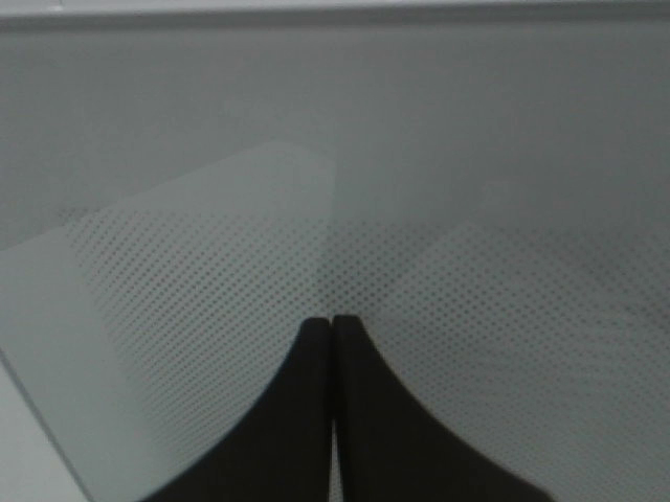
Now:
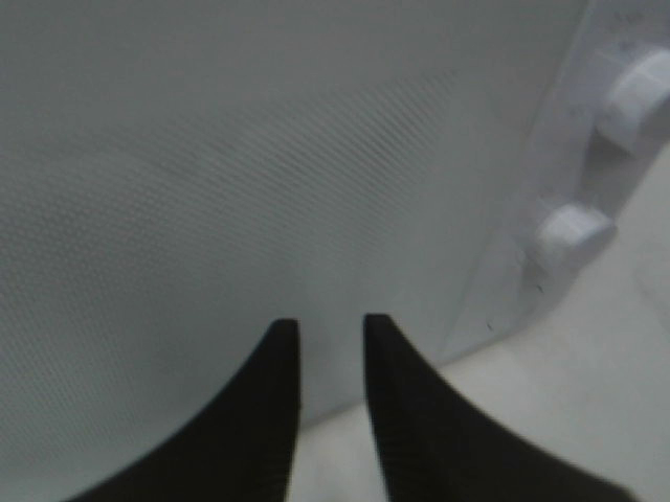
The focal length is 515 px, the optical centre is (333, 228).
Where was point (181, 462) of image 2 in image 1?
on the gripper
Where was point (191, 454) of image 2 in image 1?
on the gripper
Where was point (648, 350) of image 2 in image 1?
out of view
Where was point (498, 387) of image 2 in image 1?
out of view
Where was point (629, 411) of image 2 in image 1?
out of view
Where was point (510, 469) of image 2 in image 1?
on the gripper
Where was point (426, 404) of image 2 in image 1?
on the gripper
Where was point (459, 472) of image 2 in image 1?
on the gripper
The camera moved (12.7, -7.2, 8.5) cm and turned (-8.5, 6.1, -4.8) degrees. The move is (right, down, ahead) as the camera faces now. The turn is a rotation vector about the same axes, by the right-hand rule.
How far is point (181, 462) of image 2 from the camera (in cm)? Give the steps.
Match in image 1: it moves with the camera, so can't triangulate
Estimated depth ~ 6.7 cm
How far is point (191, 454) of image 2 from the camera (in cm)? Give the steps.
Match in image 1: it moves with the camera, so can't triangulate
Estimated depth ~ 6.9 cm
